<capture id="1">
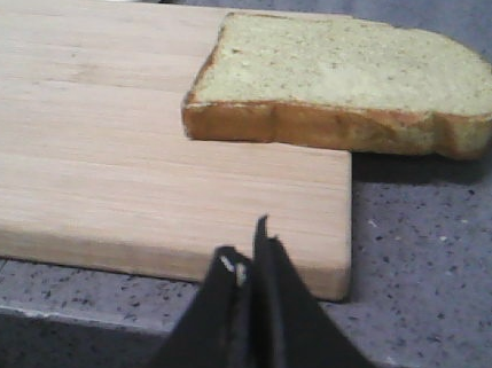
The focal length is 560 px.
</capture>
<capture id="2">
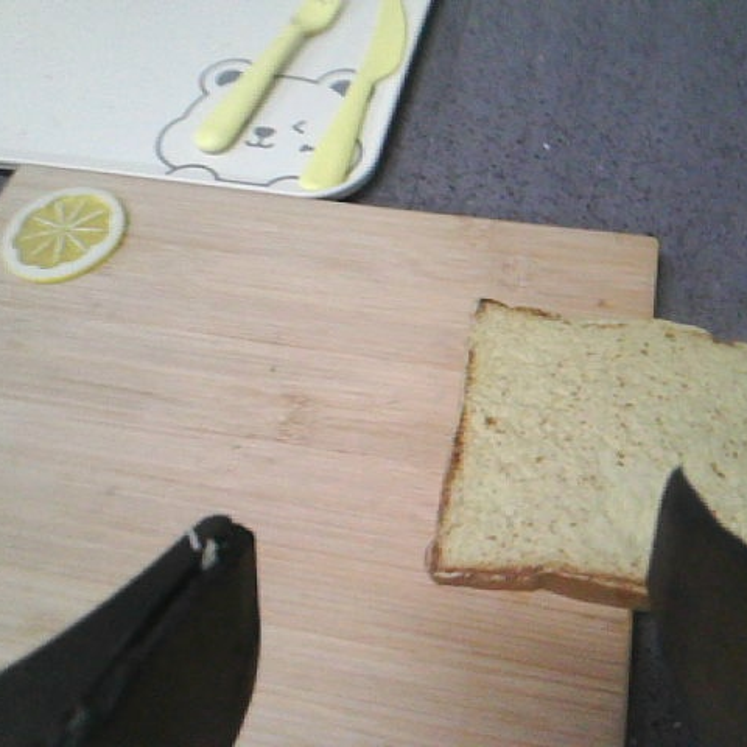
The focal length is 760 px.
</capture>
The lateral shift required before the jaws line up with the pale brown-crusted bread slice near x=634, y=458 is 7 centimetres right.
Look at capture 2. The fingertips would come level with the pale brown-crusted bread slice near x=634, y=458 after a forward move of 16 centimetres.
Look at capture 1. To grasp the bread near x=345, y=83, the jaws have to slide right.
